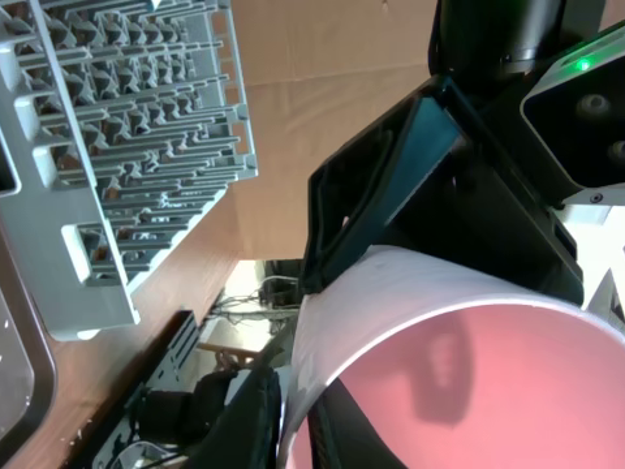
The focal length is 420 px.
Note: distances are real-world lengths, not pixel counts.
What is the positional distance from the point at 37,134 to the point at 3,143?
27 mm

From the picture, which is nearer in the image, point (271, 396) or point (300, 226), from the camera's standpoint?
point (271, 396)

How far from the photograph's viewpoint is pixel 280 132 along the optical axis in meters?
0.92

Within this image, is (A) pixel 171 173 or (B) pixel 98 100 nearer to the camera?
(B) pixel 98 100

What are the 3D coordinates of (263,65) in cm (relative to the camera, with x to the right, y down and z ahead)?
(-10.2, -34.9, 86.9)

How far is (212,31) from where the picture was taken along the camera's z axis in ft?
2.29

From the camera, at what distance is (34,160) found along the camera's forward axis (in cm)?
33.0

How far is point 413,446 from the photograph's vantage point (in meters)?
0.14

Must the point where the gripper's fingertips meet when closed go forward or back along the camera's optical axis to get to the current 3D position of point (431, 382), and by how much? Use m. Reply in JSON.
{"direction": "forward", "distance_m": 0.052}

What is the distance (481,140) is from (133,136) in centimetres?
49.7

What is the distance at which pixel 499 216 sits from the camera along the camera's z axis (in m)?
0.16

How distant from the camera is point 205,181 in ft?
2.33

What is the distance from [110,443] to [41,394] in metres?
0.11

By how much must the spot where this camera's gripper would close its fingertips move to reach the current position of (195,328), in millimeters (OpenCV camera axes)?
(-191, 125, 608)

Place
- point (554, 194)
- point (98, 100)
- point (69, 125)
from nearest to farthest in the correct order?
point (554, 194), point (69, 125), point (98, 100)

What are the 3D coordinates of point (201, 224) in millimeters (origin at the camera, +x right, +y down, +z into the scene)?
(-211, -19, 789)

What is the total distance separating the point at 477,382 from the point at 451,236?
0.06m

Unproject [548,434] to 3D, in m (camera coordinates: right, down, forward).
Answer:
(0.071, 0.060, 0.130)

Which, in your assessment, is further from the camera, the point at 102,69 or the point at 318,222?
the point at 102,69

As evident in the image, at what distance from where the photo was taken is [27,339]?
37.8 centimetres

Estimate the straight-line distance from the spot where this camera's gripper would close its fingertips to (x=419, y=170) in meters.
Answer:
0.09

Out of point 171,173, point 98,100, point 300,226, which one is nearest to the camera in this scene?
point 98,100

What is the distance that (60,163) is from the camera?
1.130 ft

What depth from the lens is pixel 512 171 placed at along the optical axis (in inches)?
6.43

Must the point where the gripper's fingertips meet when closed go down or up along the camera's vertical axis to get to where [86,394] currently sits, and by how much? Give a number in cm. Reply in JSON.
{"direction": "down", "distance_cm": 14.5}

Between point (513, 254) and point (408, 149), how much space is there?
6.5 cm

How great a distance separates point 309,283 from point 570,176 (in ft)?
0.35
